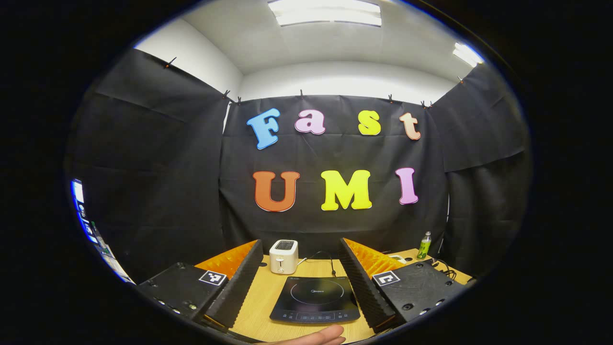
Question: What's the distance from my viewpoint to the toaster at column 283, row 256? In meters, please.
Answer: 0.600 m

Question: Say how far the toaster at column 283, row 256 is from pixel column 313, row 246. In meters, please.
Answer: 0.360 m

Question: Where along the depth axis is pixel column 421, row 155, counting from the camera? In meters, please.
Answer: 0.971 m

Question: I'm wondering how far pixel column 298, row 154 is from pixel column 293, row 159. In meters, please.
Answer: 0.056 m

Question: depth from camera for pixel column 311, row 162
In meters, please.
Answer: 1.043 m

